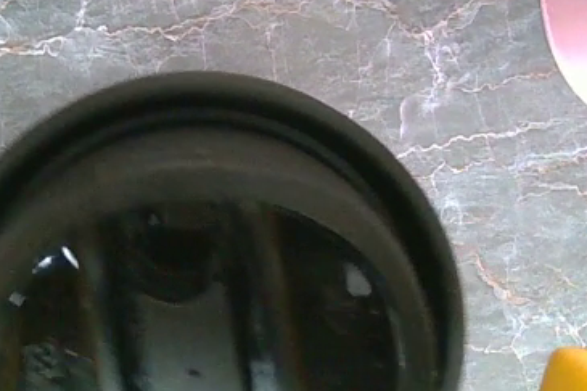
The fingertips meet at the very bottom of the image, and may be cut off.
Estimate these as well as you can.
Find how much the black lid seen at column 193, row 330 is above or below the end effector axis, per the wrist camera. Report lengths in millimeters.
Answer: 9 mm up.
